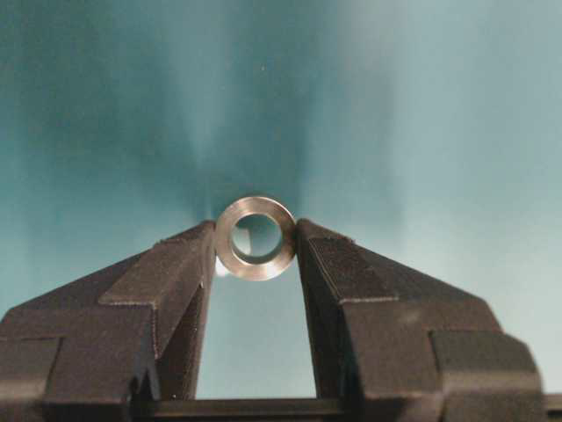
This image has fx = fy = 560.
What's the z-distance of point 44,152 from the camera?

16.5 centimetres.

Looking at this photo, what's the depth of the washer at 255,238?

17.3 centimetres.

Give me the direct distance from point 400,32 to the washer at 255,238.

7.5 centimetres.

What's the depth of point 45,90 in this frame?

16.2 centimetres.

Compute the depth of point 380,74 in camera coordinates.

16.5 centimetres.

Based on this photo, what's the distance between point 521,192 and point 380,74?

5.7 centimetres.

